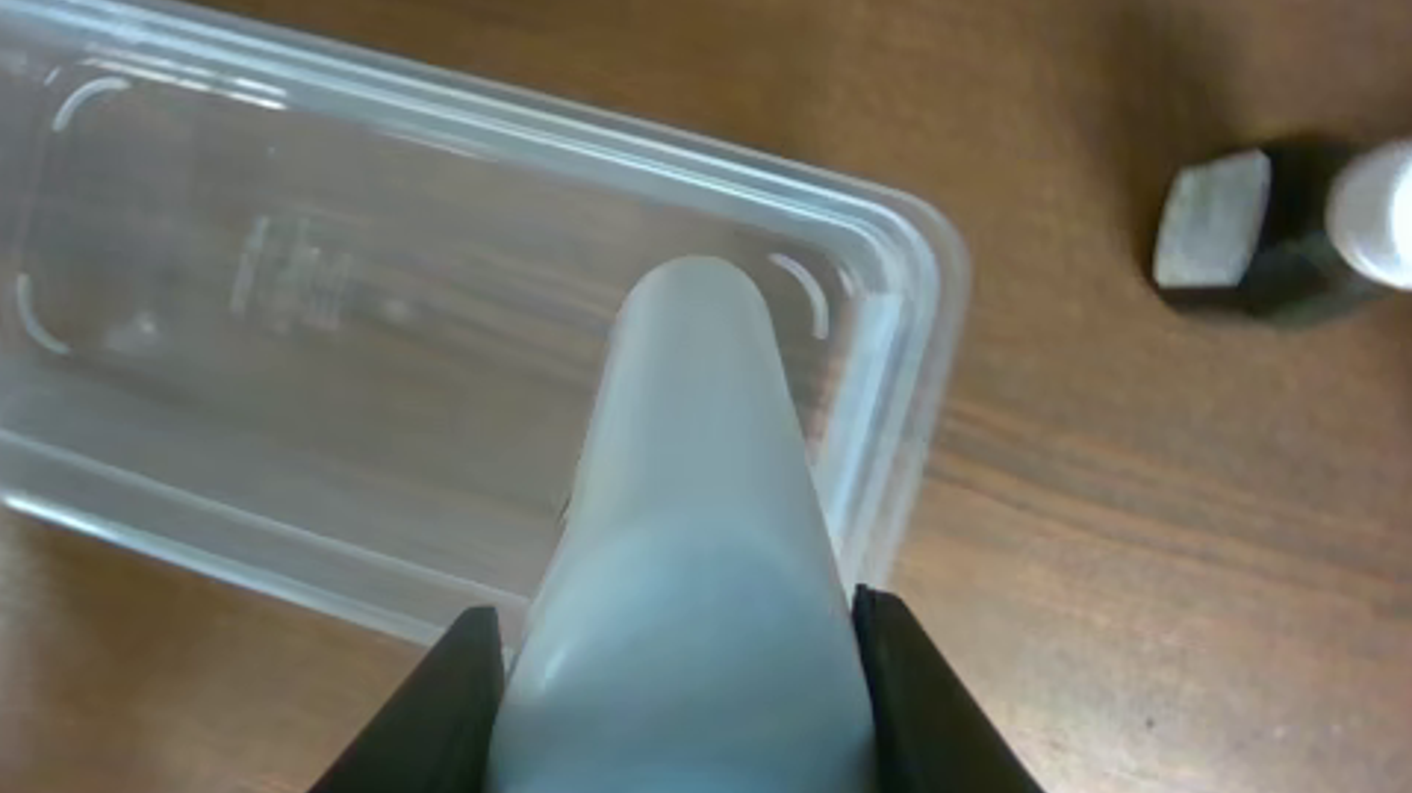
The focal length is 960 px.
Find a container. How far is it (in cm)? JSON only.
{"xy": [172, 266], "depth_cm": 34.3}
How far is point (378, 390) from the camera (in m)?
0.335
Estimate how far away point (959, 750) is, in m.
0.067
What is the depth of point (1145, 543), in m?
0.306
